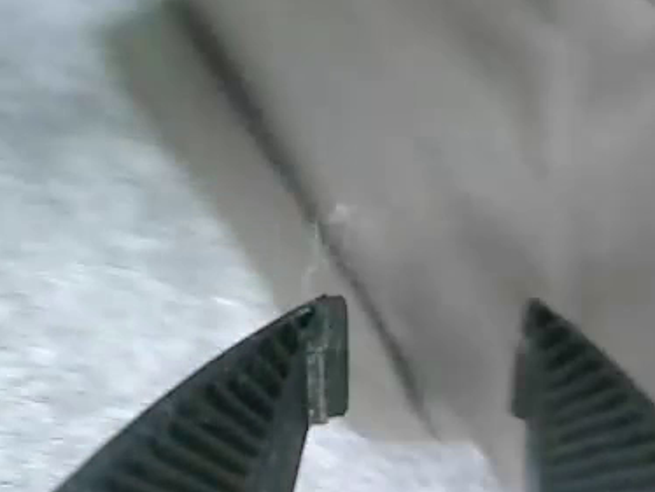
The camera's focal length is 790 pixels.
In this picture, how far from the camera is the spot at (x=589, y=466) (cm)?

About 9.2 centimeters.

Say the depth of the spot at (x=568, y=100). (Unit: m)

Estimated at 0.151 meters.

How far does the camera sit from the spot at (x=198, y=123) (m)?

The spot at (x=198, y=123) sits about 0.163 meters away.

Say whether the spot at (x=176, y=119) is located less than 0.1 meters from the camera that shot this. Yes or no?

No

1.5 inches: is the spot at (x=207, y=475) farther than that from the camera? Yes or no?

Yes

